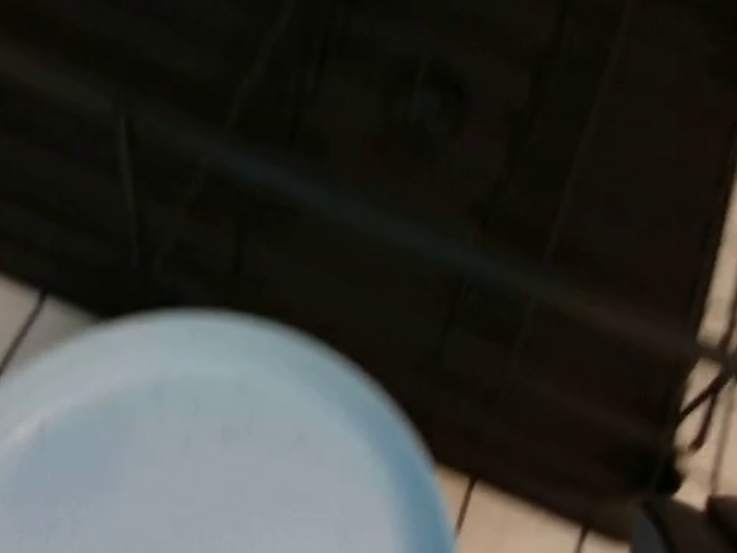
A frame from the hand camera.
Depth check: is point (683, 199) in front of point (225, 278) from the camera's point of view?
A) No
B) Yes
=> A
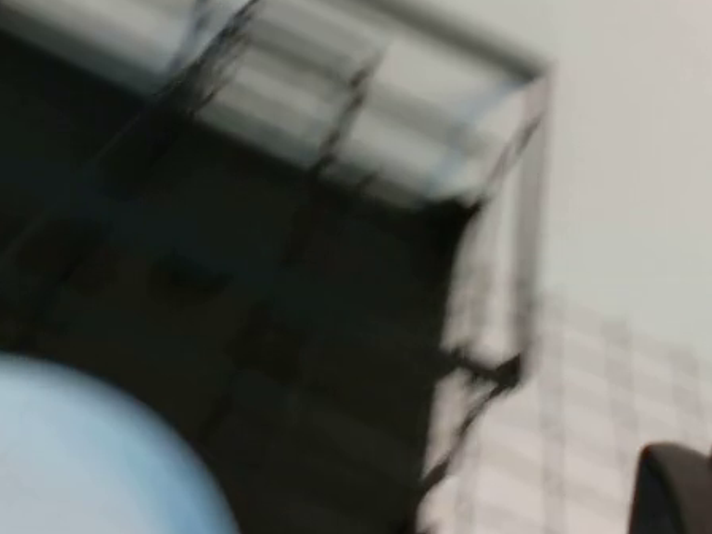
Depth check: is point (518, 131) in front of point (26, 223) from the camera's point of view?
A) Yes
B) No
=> B
